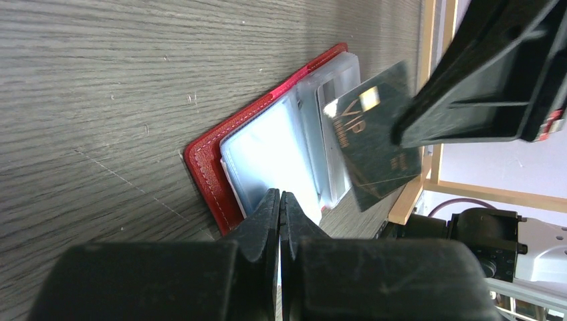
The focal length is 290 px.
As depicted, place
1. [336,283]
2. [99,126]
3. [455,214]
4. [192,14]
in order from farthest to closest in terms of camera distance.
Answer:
1. [455,214]
2. [192,14]
3. [99,126]
4. [336,283]

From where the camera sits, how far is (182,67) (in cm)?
10.8

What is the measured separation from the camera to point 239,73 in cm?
13.3

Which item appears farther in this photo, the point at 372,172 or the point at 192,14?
the point at 372,172

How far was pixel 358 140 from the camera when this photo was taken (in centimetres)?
16.0

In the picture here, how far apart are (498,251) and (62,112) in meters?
0.427

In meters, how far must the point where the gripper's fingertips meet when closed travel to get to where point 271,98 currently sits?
0.052

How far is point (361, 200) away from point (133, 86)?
0.141 metres

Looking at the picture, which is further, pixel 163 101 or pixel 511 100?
pixel 511 100

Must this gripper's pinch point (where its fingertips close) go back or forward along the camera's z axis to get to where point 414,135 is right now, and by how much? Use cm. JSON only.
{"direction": "forward", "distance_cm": 1.9}

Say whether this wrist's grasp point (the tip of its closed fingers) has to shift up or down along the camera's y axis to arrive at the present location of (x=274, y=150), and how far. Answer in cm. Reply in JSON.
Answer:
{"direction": "up", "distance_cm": 2.4}

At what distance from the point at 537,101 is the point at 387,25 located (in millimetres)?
176

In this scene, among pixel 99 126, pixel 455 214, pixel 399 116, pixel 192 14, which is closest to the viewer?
pixel 99 126

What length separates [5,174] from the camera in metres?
0.071

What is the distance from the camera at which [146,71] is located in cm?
9.7

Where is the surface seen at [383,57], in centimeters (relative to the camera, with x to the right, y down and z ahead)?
(10.6, -11.2, 30.5)

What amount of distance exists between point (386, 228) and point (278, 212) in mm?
330

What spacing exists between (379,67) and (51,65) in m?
0.284

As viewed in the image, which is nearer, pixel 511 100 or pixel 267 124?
pixel 267 124

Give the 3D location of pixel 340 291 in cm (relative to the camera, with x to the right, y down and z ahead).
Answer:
(0.6, 1.4, 3.1)

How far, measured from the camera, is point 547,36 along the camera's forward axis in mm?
156

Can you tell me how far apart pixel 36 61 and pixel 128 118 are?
27mm

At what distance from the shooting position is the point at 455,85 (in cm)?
16.1

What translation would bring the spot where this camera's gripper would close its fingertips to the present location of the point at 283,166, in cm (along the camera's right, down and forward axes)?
(0.3, -1.5, 1.1)

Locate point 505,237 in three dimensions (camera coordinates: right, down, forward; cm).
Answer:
(27.0, 9.2, 34.8)

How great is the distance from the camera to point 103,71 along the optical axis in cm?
8.6

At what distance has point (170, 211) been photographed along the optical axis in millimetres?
112
